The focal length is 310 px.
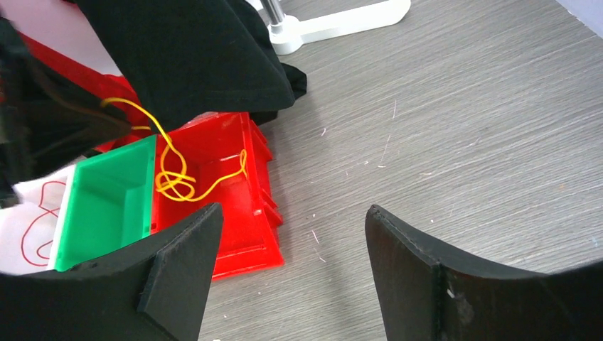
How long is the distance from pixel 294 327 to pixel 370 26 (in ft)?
1.35

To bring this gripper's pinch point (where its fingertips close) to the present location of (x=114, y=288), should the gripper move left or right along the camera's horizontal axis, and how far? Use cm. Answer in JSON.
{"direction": "left", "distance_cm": 3.5}

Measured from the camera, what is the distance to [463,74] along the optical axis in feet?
1.23

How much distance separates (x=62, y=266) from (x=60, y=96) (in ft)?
0.79

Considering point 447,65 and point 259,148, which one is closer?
point 259,148

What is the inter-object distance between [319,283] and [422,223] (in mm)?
122

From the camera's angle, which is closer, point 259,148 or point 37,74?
point 37,74

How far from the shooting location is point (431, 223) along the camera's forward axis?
31.2cm

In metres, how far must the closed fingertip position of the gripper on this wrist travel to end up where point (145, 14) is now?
0.14

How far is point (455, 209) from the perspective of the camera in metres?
0.31

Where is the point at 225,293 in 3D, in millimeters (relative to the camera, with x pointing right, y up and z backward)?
(-80, -133, -342)

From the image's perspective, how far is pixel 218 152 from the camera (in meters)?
0.41

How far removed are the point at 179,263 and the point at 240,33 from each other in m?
0.17

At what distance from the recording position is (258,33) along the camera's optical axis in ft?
0.78

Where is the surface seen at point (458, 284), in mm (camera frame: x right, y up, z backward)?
(34, -23, -65)

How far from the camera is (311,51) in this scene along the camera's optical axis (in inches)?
18.50

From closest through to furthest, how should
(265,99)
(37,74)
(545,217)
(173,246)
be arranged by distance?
(173,246) → (37,74) → (265,99) → (545,217)

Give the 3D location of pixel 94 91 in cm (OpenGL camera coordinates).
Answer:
(-19.6, 8.0, -29.3)

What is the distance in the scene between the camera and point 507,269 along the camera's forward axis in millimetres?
73

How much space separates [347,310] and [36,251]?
426 millimetres

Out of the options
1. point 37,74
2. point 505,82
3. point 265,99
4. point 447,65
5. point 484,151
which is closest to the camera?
point 37,74

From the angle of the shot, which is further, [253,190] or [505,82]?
[505,82]

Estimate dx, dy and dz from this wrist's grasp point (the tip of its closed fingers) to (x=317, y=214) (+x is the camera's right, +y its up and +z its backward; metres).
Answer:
(0.026, -0.028, -0.202)

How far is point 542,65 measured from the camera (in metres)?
0.35

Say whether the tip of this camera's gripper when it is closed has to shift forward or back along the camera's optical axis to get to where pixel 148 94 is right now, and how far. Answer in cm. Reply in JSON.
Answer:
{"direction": "forward", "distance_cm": 6.4}

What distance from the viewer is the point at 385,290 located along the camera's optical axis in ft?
0.39

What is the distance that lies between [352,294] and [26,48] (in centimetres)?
30.2
